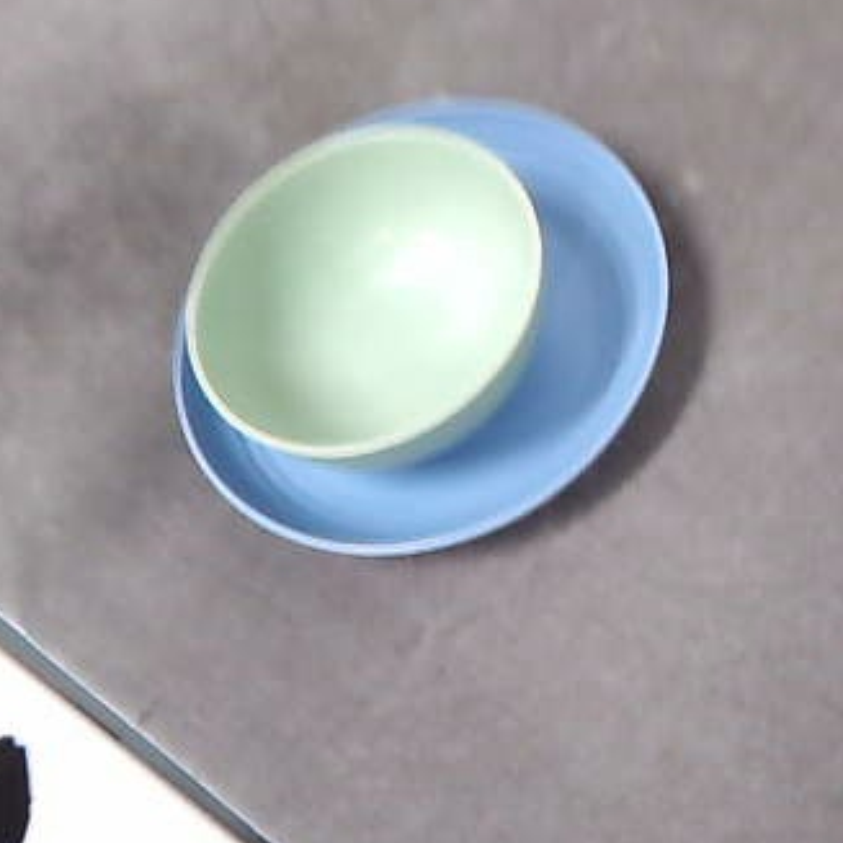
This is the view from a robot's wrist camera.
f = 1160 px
Q1. What's the straight-line gap from fingertip to the blue plate at (586, 372)?
(a) 32.8 cm
(b) 57.1 cm
A1. a

Q2. What's the straight-line gap from fingertip to the green bowl at (364, 287)?
(a) 75.4 cm
(b) 37.4 cm
A2. b

